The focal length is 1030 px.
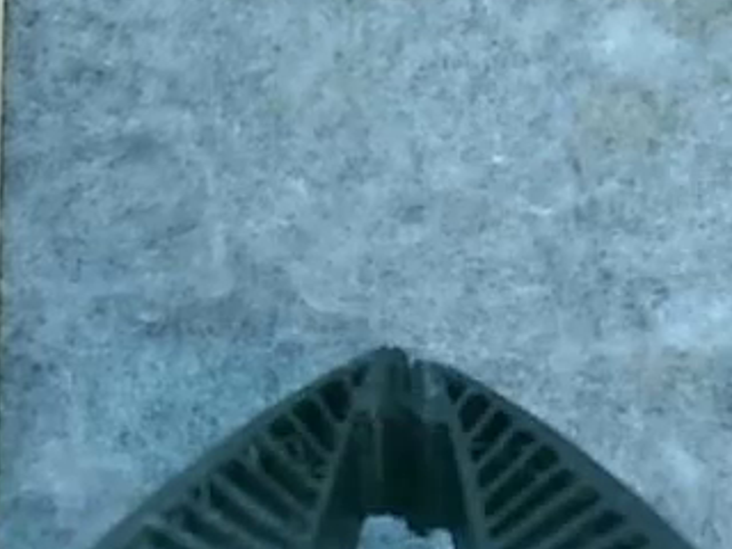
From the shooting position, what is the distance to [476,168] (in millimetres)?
154

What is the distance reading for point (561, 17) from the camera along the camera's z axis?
0.508ft

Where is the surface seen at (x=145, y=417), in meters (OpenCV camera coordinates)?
(-0.033, 0.021, 0.161)

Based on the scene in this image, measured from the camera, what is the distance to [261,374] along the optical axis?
156mm

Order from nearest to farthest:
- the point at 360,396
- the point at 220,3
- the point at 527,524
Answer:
the point at 527,524 < the point at 360,396 < the point at 220,3

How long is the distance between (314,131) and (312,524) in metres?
0.08

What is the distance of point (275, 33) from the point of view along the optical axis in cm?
16.8

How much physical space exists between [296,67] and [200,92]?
0.054 feet

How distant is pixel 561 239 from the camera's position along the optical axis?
0.15 meters

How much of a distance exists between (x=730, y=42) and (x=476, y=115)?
4.0cm

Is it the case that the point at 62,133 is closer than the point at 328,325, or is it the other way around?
the point at 328,325

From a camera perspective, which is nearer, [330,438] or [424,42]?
[330,438]

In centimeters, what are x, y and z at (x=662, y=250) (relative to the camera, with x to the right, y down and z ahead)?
(4.2, -0.3, 14.4)

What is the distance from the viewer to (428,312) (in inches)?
5.96

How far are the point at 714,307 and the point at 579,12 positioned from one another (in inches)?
1.96

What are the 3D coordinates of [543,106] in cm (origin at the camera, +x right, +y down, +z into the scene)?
(2.7, -2.5, 15.3)

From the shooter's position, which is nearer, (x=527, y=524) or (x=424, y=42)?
(x=527, y=524)

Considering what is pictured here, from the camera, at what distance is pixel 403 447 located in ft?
0.39

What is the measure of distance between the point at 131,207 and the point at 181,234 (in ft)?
0.03

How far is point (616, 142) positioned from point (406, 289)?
0.125 feet

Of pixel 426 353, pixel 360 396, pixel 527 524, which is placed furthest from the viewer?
pixel 426 353

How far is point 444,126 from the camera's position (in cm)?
15.6

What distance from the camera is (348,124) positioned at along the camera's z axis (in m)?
0.16
